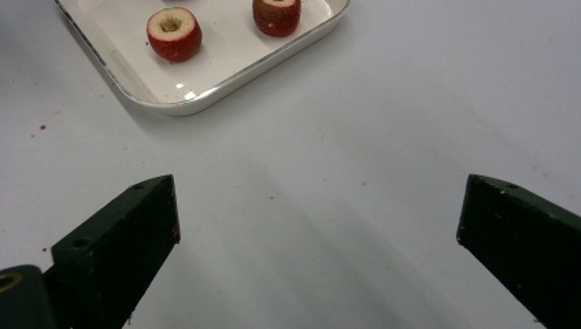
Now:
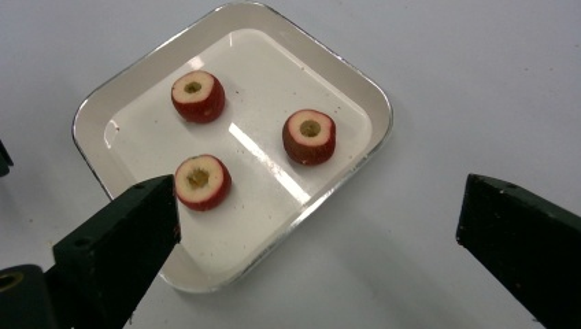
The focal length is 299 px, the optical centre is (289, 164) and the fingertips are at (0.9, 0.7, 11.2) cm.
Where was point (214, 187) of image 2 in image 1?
[185, 30]
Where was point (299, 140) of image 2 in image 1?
[267, 1]
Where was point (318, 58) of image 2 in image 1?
out of view
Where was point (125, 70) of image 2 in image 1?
out of view
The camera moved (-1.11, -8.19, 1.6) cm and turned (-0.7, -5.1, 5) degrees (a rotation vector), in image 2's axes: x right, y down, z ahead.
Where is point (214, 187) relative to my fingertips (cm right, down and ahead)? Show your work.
In image 1: (185, 30)
Lens distortion: small
Without the rotation = (185, 30) rotated by (0.7, 5.1, -5) degrees = (202, 38)
Disparity in y = 38 − 187 = -149 px
Pixels from centre = 38 − 164 = -126 px
Depth = (focal length × move down − pixels from centre × move ahead) / disparity = (299 × (-8.19) − (-126) × 1.6) / (-149) = (-2448.81 − (-201.6)) / (-149) = -2247.21 / (-149) = 15.1 cm
Right of the camera = (x − centre x) × depth / focal length = (214 − 289) × 15.1 / 299 = -3.8 cm
Down from the camera = (y − centre y) × depth / focal length = (187 − 164) × 15.1 / 299 = 1.2 cm
Offset = (right, down, depth) − fingertips = (-3.8, 1.2, 15.1) − (0.9, 0.7, 11.2) = (-4.7, 0.5, 3.9) cm
Would closing now pinch that exact spot? no
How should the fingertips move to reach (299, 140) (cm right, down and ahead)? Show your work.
In image 1: (267, 1)
Lens distortion: small
Without the rotation = (267, 1) rotated by (0.7, 5.1, -5) degrees = (279, -2)
Disparity in y = -2 − 140 = -142 px
Pixels from centre = -2 − 164 = -166 px
Depth = (focal length × move down − pixels from centre × move ahead) / disparity = (299 × (-8.19) − (-166) × 1.6) / (-142) = (-2448.81 − (-265.6)) / (-142) = -2183.21 / (-142) = 15.4 cm
Right of the camera = (x − centre x) × depth / focal length = (299 − 289) × 15.4 / 299 = 0.5 cm
Down from the camera = (y − centre y) × depth / focal length = (140 − 164) × 15.4 / 299 = -1.2 cm
Offset = (right, down, depth) − fingertips = (0.5, -1.2, 15.4) − (0.9, 0.7, 11.2) = (-0.4, -1.9, 4.2) cm
Would closing now pinch that exact spot? no
